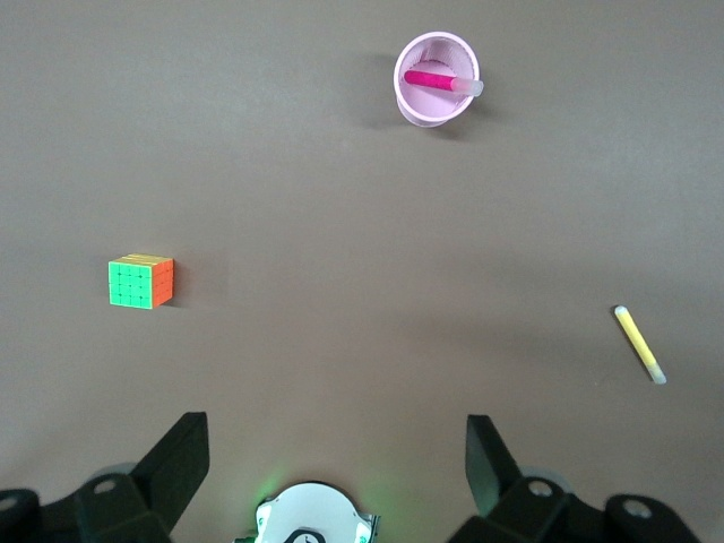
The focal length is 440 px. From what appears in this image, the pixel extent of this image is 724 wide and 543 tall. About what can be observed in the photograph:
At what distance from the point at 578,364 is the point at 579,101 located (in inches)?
14.13

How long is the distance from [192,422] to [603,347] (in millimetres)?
622

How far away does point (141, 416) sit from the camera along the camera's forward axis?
0.696 metres

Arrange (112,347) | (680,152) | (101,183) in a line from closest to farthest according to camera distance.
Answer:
(680,152) → (101,183) → (112,347)

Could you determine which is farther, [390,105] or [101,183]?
[101,183]

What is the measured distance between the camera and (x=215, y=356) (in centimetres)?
66.3

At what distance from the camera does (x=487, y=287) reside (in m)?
0.611

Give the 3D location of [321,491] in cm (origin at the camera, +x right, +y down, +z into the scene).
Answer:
(-6.9, 34.2, 69.2)

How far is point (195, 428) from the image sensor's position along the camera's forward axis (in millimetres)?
139

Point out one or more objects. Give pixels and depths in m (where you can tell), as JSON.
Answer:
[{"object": "cup", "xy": [421, 108]}, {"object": "marker", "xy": [436, 79], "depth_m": 0.495}]

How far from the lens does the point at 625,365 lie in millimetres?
623

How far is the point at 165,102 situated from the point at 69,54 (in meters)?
0.139

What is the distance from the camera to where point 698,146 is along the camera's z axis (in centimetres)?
55.2

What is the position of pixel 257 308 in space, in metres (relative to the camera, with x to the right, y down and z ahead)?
(-0.158, 0.047, 0.641)

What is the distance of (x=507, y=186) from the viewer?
578 millimetres

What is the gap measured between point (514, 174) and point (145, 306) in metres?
0.525

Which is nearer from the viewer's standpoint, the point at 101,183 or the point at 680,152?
the point at 680,152

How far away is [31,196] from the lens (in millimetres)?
624
